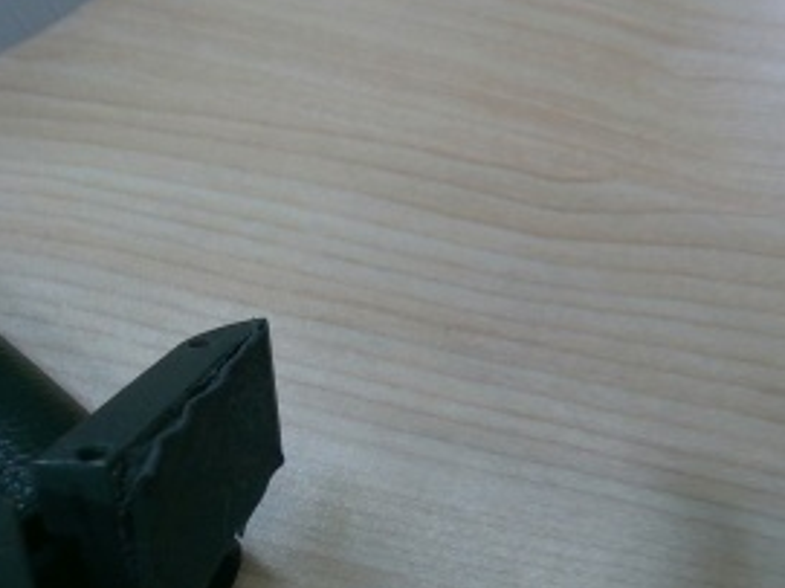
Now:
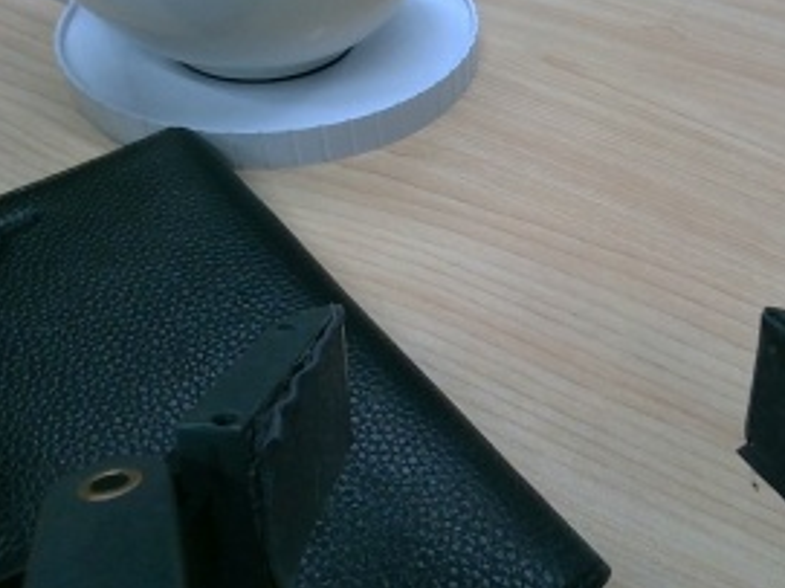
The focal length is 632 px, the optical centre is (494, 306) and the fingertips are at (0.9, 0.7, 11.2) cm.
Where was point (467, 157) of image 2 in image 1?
[119, 48]
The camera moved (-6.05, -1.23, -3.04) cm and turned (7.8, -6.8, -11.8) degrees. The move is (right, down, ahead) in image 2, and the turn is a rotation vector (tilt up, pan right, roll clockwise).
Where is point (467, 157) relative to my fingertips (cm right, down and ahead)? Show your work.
In image 1: (119, 48)
Lens distortion: small
Without the rotation = (119, 48) rotated by (-7.8, 6.8, 11.8) degrees = (274, 98)
Disparity in x = 274 − 467 = -193 px
Pixels from centre = 274 − 494 = -220 px
Depth = (focal length × move right − pixels from centre × move ahead) ÷ disparity = (632 × (-6.05) − (-220) × (-3.04)) ÷ (-193) = (-3823.6 − 668.8) ÷ (-193) = -4492.4 ÷ (-193) = 23.3 cm
Right of the camera = (x − centre x) × depth ÷ focal length = (467 − 494) × 23.3 ÷ 632 = -1.0 cm
Down from the camera = (y − centre y) × depth ÷ focal length = (157 − 306) × 23.3 ÷ 632 = -5.5 cm
From the fingertips = (right, down, depth) − fingertips = (-1.0, -5.5, 23.3) − (0.9, 0.7, 11.2) = (-1.9, -6.2, 12.1) cm
If I closed now, would that point be between the fingertips? no
